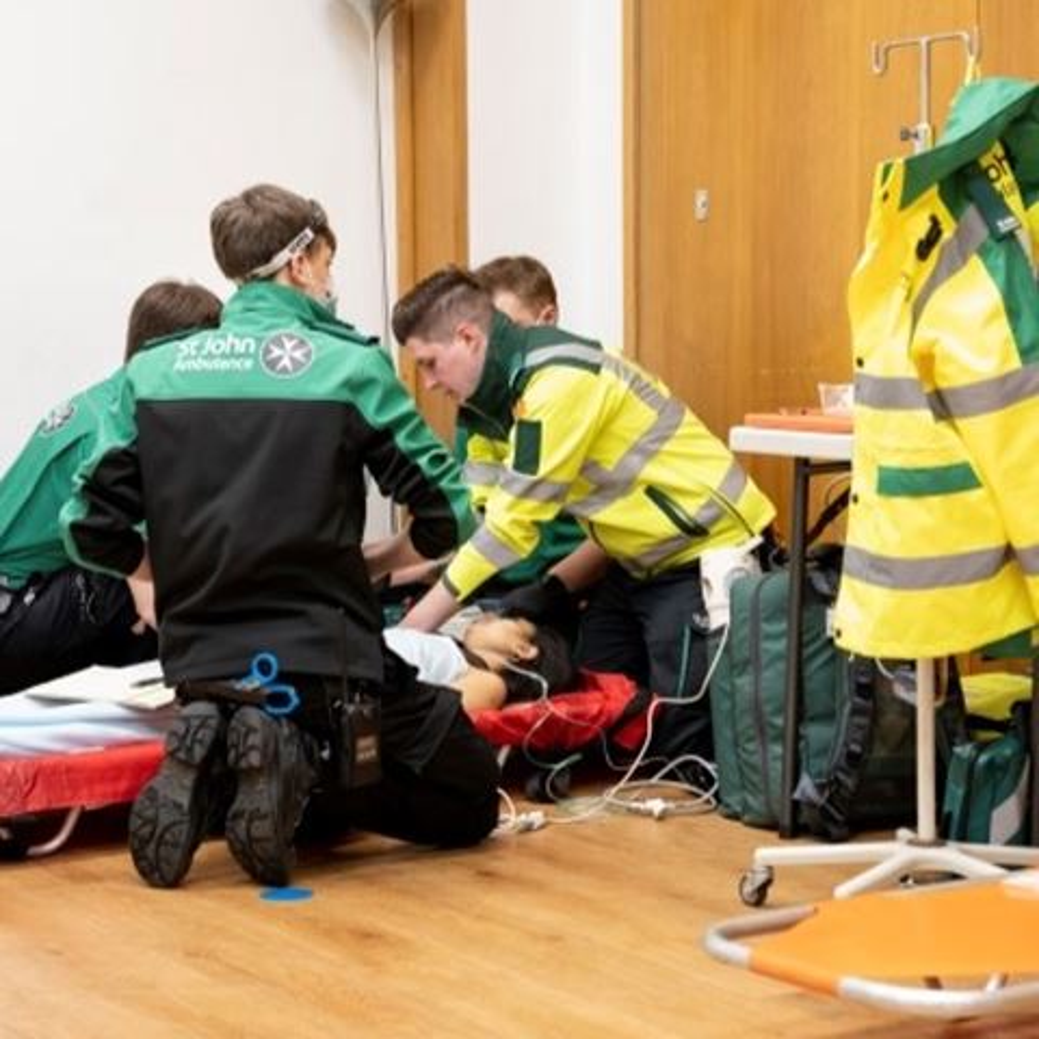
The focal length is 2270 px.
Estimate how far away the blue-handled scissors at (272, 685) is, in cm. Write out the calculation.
Edges: (254, 657), (290, 716)
True size across the line of sight ≈ 11.1 cm
Size in the image = √((290 - 254)² + (716 - 657)²) = 69 px
Distance = focal length × true size / size in the image = 2270 × 11.1 / 69 = 365.2 cm
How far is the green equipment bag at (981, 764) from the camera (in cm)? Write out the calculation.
Edges: (1016, 703), (1006, 844)
True size across the line of sight ≈ 22.8 cm
Size in the image = √((1016 - 1006)² + (844 - 703)²) = 141 px
Distance = focal length × true size / size in the image = 2270 × 22.8 / 141 = 367.1 cm
